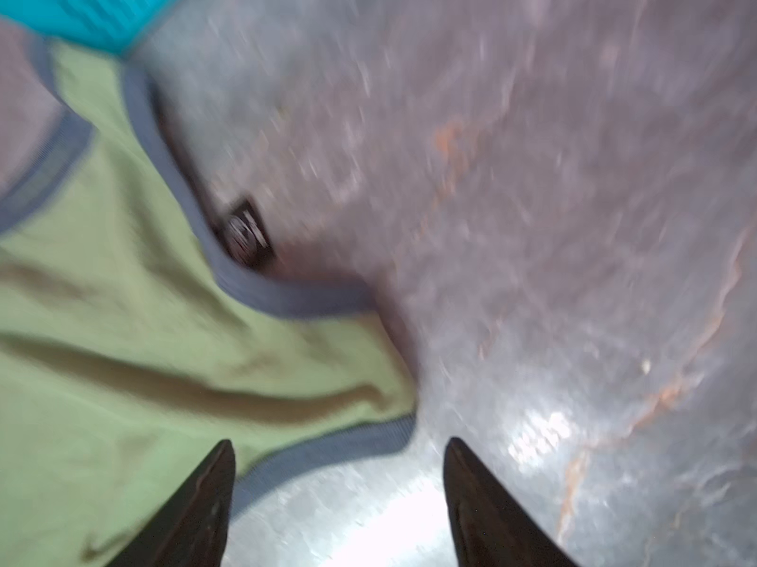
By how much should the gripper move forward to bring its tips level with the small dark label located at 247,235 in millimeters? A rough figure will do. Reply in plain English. Along where the gripper points, the separation between its tips and the small dark label located at 247,235 is 126 mm.
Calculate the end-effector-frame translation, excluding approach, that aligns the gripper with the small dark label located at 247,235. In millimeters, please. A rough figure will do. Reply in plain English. For the TCP to aim directly at the small dark label located at 247,235, the required in-plane correction is 51 mm to the left and 20 mm up.
